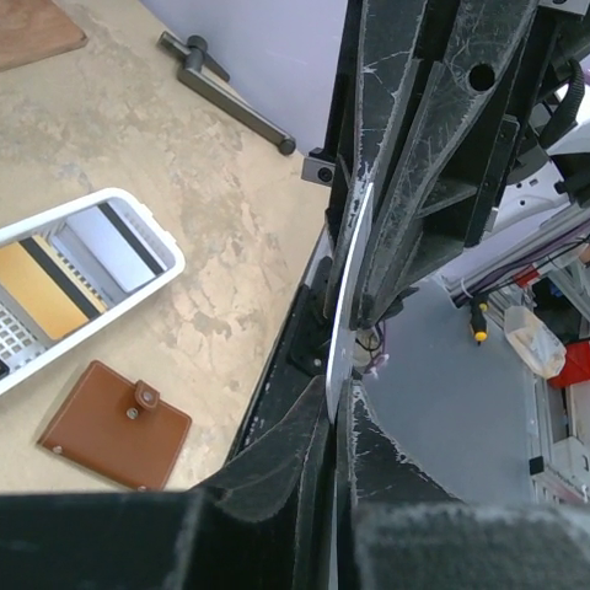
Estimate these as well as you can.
**If the card holder at 117,430 were pushed to the left in the image, would it end up nearer the photo's centre?**
no

**In a per-half count of items, which half's total, left or right, does the card holder at 117,430 add to?**
left

